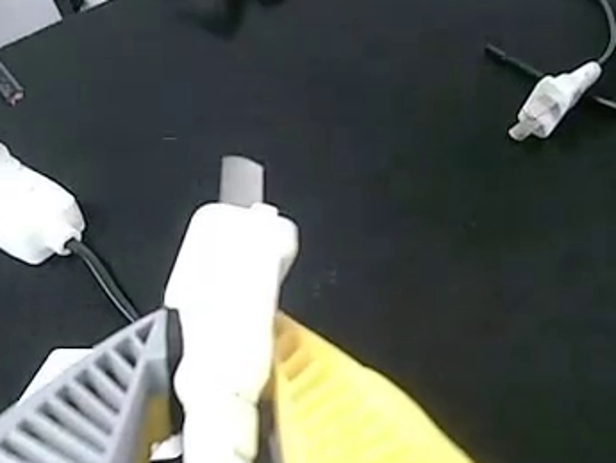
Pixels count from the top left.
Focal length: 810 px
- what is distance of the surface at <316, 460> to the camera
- 9.8 centimeters
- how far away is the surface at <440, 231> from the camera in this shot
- 29.9 centimeters
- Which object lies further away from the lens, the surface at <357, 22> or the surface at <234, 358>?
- the surface at <357, 22>
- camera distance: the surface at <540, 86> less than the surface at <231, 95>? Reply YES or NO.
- YES
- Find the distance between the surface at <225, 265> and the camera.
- 12.1 centimeters
